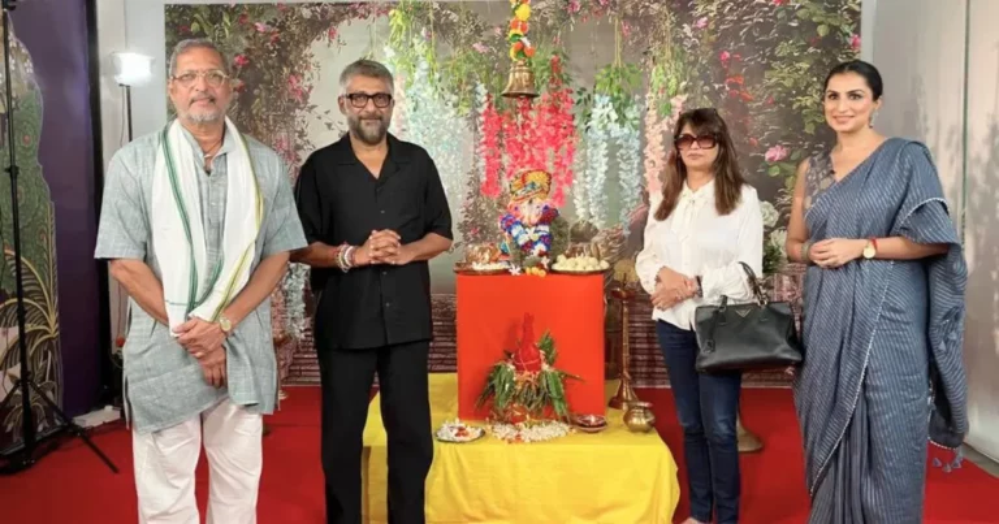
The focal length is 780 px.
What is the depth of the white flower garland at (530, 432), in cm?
335.5
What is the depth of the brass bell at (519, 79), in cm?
375.0
